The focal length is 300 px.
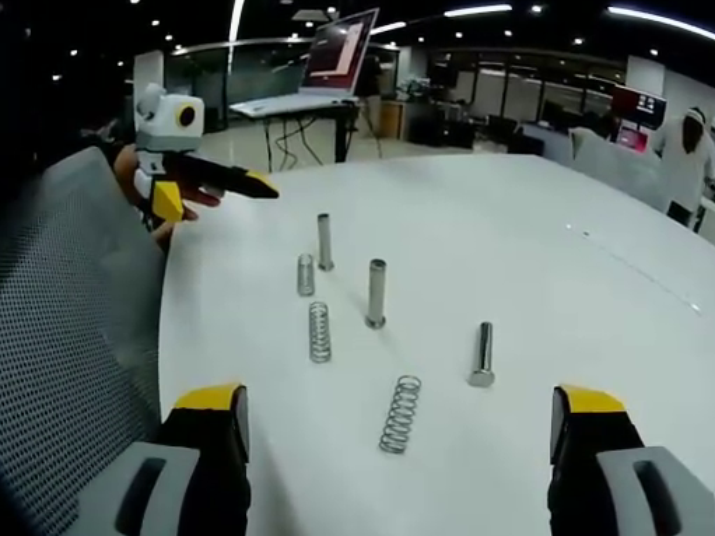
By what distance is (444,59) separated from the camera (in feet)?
15.00

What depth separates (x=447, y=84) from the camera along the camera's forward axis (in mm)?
4751

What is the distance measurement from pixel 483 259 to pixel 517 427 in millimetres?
213

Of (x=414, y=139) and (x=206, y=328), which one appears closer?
(x=206, y=328)

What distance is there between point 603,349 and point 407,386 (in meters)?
0.19

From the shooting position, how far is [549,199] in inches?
21.31

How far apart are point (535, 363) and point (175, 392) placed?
278 millimetres

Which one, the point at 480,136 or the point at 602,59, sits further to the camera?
the point at 480,136

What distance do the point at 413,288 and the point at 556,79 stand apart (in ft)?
17.38

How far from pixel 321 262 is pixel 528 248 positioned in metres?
0.27

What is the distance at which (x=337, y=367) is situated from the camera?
205 mm

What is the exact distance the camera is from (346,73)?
62.1 centimetres

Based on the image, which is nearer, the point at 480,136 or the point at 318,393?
the point at 318,393

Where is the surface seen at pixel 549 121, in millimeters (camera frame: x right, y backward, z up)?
(2942, -3514, 2326)

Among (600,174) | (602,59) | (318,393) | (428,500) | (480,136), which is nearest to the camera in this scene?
(428,500)

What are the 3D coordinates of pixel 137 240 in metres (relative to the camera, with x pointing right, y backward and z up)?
(-0.268, -0.286, 0.032)

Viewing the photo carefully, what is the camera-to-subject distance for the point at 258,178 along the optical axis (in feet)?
1.03

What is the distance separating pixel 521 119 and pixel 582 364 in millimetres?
5262

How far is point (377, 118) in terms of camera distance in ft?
15.48

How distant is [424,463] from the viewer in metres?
0.14

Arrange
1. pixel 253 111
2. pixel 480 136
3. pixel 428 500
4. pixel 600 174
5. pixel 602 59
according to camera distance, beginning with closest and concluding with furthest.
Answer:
1. pixel 428 500
2. pixel 253 111
3. pixel 600 174
4. pixel 602 59
5. pixel 480 136

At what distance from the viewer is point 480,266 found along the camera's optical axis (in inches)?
12.39

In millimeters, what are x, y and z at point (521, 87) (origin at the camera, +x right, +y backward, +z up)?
(2707, -3801, 3106)
